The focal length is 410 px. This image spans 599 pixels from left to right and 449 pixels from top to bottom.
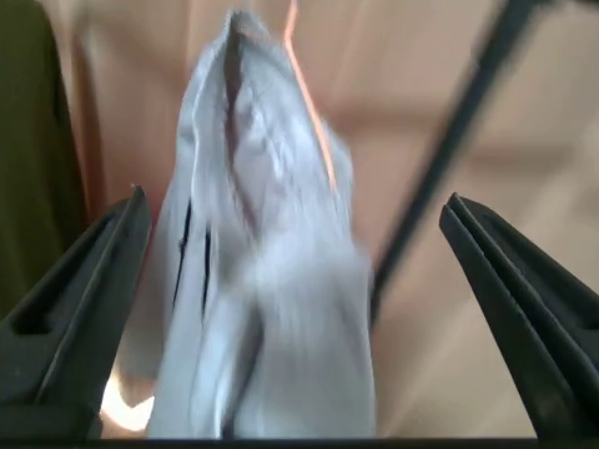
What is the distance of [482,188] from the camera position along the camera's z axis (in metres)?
0.519

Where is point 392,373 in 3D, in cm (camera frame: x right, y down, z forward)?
(18.1, 29.4, 81.2)

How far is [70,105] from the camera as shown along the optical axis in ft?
1.412

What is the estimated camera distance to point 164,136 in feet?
1.508

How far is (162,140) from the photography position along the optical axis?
463 millimetres

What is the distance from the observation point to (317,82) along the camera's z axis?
418mm

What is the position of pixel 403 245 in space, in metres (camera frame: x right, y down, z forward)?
(0.144, 0.029, 0.580)

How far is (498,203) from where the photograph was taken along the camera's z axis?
0.535m

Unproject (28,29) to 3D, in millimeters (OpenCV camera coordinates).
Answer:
(-266, -192, 373)

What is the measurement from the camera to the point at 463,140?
1.543 feet

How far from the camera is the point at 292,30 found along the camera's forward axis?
382 millimetres

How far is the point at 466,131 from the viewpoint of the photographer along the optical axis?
1.518 feet
